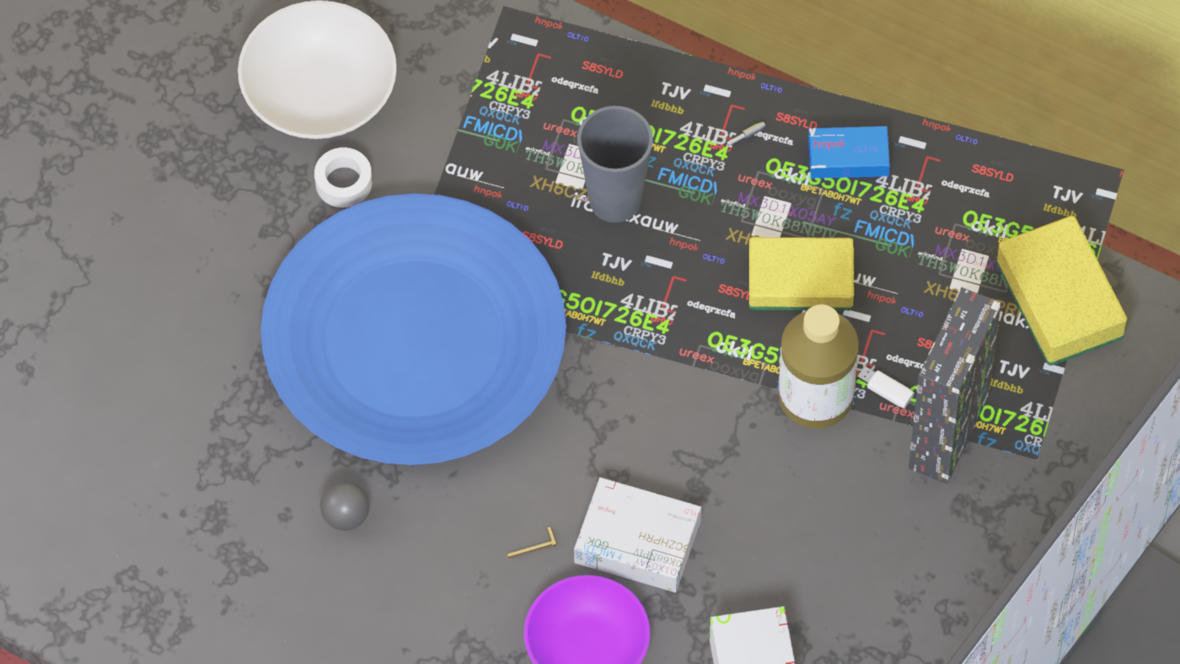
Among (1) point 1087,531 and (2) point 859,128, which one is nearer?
(1) point 1087,531

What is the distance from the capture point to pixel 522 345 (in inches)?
183.78

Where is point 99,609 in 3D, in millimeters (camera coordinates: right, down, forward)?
(-422, 239, 4566)

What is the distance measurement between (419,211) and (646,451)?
30.4 cm

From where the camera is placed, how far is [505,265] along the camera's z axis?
4.70 meters

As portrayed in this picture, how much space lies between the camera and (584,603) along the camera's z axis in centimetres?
455.6

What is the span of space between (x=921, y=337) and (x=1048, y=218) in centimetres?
16.6

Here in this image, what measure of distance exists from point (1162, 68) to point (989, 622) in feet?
3.86

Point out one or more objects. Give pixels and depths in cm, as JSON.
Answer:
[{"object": "sponge", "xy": [801, 273], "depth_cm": 467.9}, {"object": "box", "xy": [849, 152], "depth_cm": 474.2}]

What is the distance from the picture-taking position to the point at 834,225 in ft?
15.53

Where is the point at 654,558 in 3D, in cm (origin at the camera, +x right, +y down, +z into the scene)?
(5.5, 19.4, 455.1)

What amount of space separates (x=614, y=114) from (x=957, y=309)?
1.250 feet

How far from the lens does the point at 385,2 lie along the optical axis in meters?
4.84

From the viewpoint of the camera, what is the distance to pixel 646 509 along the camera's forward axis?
457.2 centimetres

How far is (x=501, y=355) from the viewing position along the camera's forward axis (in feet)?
15.32

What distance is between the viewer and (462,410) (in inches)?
182.82

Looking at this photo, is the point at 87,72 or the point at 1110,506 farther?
the point at 87,72
